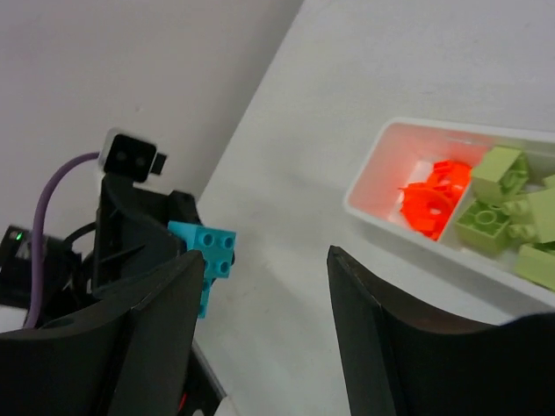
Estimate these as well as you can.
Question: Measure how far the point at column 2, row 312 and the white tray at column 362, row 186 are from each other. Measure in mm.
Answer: 368 mm.

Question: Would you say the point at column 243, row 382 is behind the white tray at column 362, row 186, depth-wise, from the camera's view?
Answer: Yes.

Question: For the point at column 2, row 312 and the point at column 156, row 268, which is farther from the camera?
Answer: The point at column 2, row 312.

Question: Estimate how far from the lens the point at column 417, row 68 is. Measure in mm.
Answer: 399 mm.

